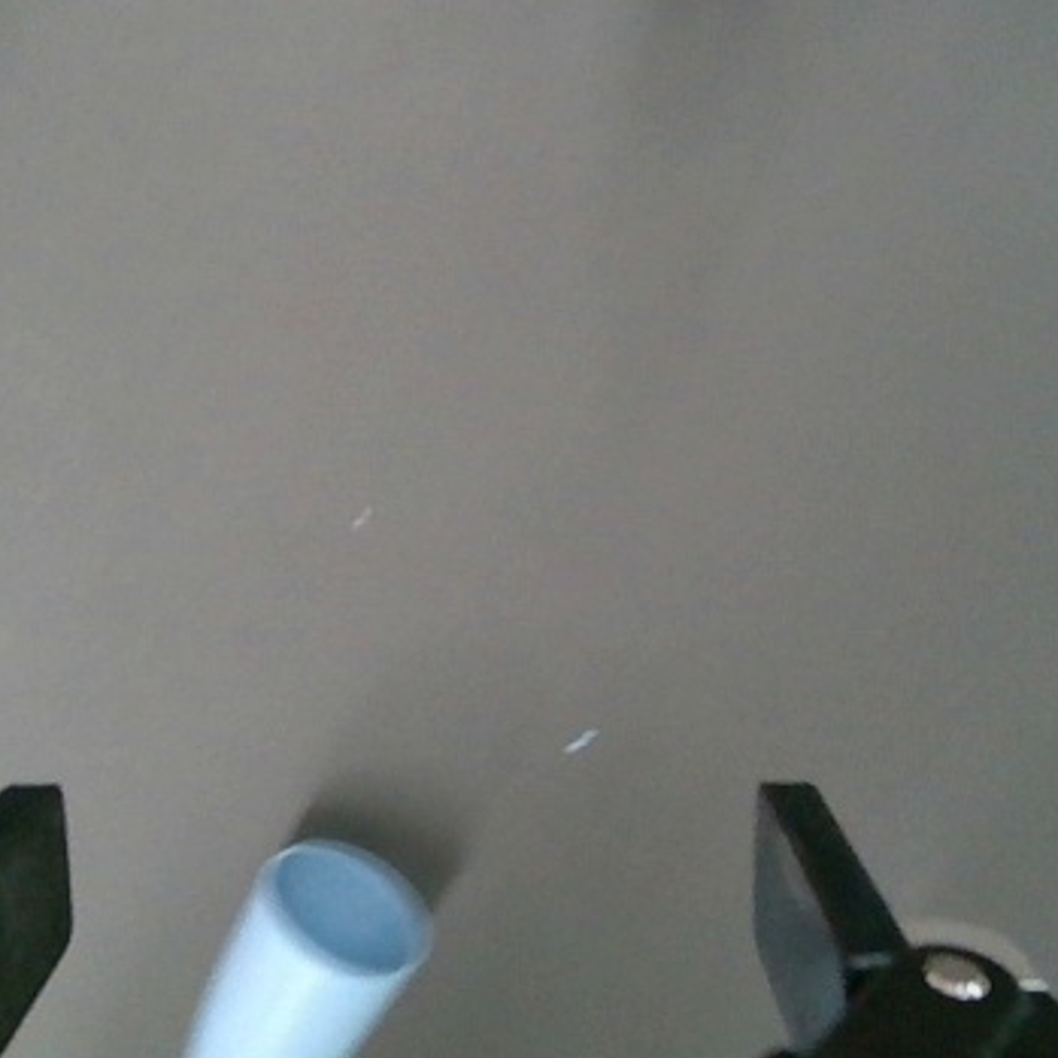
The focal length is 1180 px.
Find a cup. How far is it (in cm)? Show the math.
Position in the image: (331, 929)
Endpoints: (228, 941), (361, 1040)
Size in the image = √((361 − 228)² + (1040 − 941)²) = 166 px
Physical size ≈ 7.1 cm
Depth = focal length × physical size ÷ size in the image = 1180 × 7.1 ÷ 166 = 50.5 cm
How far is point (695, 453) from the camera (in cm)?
54.3
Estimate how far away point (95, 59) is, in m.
0.483
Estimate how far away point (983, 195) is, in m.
0.539
